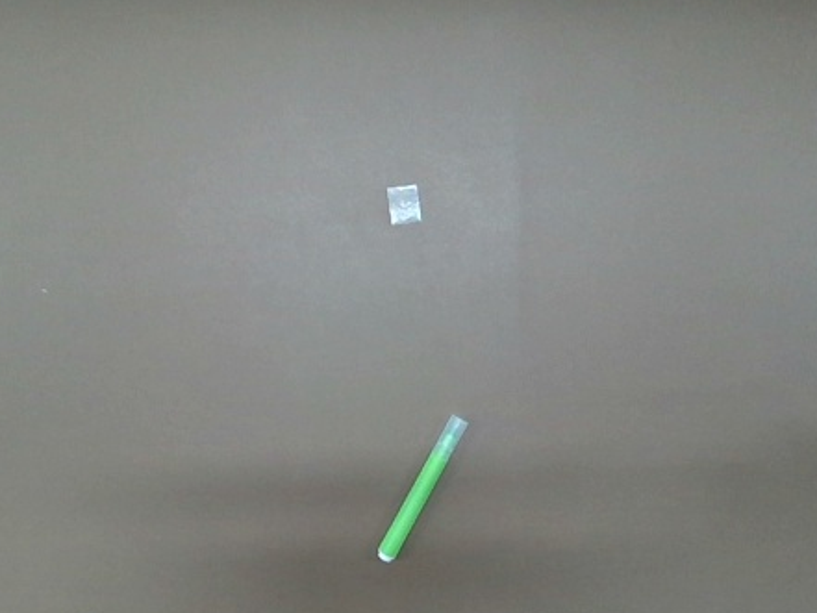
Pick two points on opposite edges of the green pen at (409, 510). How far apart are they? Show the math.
Real span: about 13.0 cm
Opposite edges: (383, 560), (459, 418)
Span in the image = sqrt((459 - 383)^2 + (560 - 418)^2) = 161 px
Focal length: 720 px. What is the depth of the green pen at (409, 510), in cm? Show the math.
Depth = focal length * real span / span in the image = 720 * 13.0 / 161 = 58.1 cm
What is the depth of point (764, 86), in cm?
55.1
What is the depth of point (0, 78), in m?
0.57
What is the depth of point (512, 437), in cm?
57.8
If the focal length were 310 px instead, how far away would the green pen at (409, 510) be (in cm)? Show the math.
Depth = focal length * real span / span in the image = 310 * 13.0 / 161 = 25.0 cm
